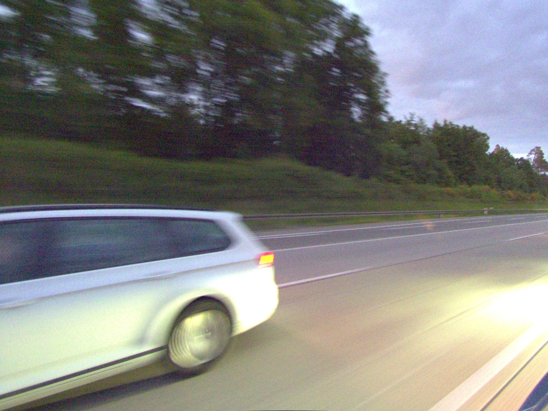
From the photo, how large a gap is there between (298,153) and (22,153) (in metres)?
28.3

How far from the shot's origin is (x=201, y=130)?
37.7 m

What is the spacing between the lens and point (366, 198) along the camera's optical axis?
36.9 metres

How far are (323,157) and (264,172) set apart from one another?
774 inches

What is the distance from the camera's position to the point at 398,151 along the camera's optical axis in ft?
206

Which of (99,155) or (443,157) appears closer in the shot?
(99,155)

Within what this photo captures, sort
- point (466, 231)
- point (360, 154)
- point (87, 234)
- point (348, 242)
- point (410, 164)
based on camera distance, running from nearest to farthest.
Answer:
1. point (87, 234)
2. point (348, 242)
3. point (466, 231)
4. point (360, 154)
5. point (410, 164)

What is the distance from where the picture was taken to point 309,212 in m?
27.6

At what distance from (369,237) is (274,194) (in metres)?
13.3

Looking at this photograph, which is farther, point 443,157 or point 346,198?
point 443,157

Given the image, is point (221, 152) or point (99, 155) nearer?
point (99, 155)

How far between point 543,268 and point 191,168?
20391mm

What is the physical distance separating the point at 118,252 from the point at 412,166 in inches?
2517

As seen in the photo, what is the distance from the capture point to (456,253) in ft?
33.4

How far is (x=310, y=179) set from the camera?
31447mm

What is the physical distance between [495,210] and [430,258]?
55.2 m

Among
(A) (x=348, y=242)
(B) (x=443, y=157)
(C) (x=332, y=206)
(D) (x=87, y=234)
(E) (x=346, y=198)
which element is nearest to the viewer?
(D) (x=87, y=234)

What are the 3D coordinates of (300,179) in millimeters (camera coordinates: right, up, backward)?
(2456, 2275, -30699)

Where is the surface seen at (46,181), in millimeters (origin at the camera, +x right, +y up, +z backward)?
(-11361, 1158, -17478)

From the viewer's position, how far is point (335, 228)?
20.9 metres

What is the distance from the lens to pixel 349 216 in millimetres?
28387

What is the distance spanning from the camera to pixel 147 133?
29.7 m

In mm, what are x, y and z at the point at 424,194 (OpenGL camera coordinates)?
(21606, 1519, -47764)
